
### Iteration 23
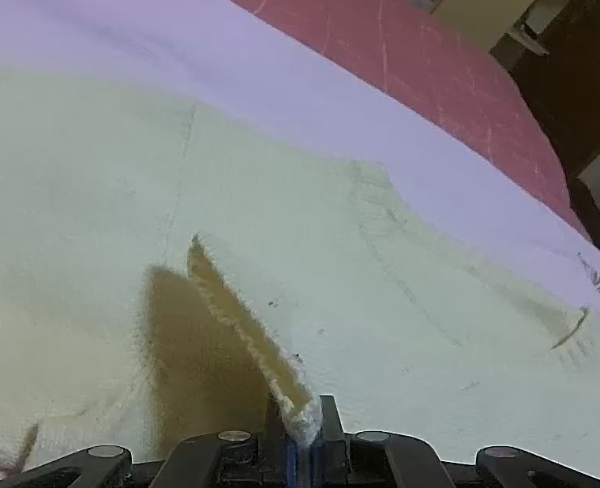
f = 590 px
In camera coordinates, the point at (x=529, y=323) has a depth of 11 in.
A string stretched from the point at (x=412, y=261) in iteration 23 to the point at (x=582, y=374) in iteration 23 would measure 5 in.

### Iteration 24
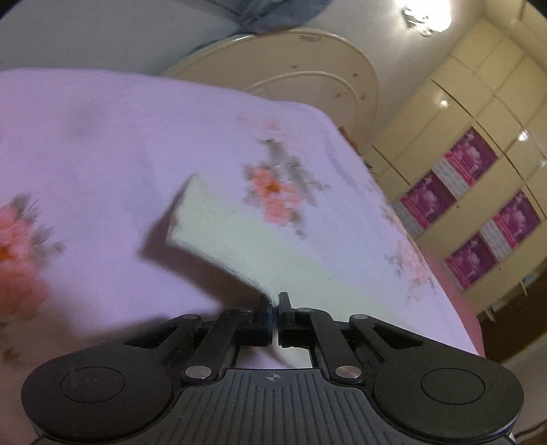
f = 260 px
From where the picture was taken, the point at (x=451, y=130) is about 72 in away.
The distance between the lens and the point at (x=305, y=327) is 4 in.

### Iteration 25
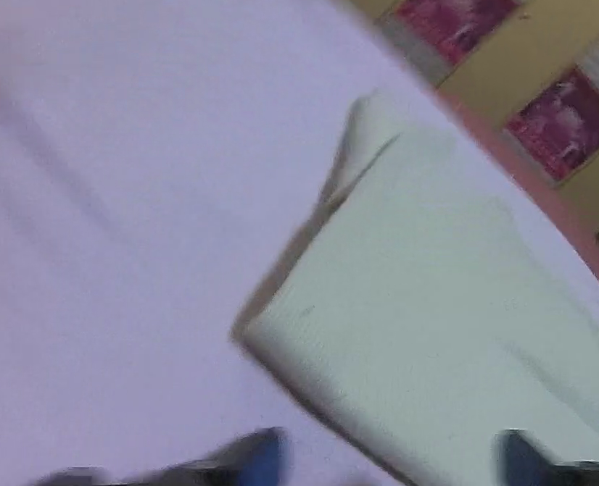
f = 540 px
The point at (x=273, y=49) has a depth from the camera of 12 in.

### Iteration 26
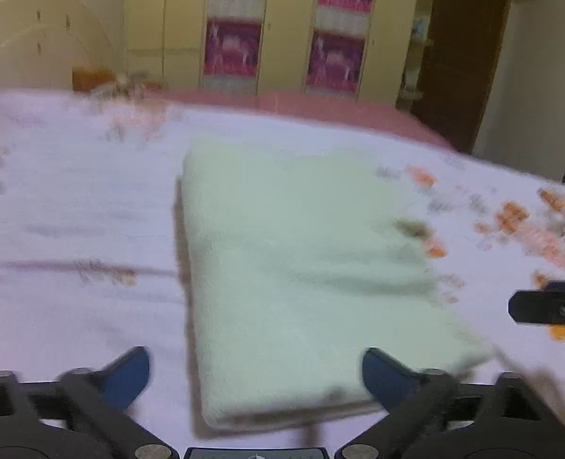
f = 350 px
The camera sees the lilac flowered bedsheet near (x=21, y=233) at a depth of 10 in.
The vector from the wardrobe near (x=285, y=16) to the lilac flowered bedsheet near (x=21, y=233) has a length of 99 in.
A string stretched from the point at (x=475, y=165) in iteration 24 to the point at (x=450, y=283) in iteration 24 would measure 47 in.
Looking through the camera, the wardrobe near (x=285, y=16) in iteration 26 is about 88 in away.
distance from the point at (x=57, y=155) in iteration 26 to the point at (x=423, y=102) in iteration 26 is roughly 133 in
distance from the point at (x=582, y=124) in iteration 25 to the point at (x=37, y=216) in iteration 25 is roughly 104 in
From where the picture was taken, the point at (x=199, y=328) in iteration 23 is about 7 in away.
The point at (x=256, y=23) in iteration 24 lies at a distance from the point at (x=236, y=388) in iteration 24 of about 37 in.
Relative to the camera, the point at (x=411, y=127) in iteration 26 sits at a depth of 73 in.
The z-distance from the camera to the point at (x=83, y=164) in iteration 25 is 6 in.
